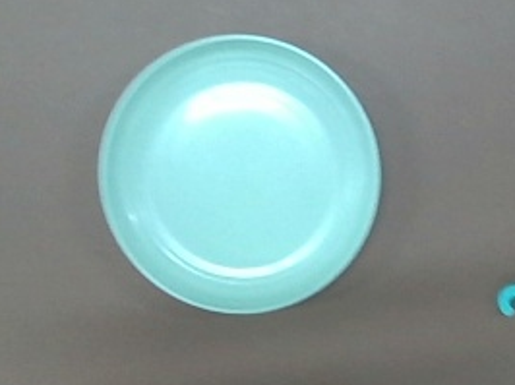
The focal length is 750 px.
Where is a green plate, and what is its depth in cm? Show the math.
Location: (239, 173)
Edge pixels: (97, 175), (382, 175)
Size in pixels = 382 - 97 = 285 px
Physical size ~ 20.1 cm
Depth = focal length * physical size / size in pixels = 750 * 20.1 / 285 = 52.9 cm
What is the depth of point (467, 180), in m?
0.553
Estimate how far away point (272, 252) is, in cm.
55.5
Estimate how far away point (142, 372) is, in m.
0.577
